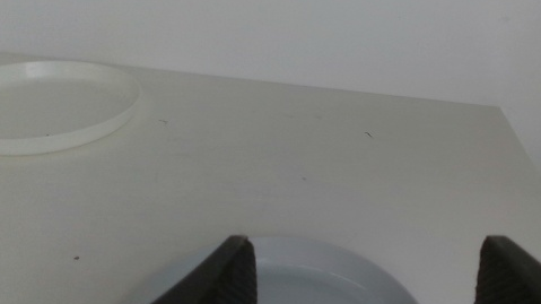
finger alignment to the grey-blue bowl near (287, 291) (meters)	0.043 left; 0.139 down
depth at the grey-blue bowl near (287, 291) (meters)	0.329
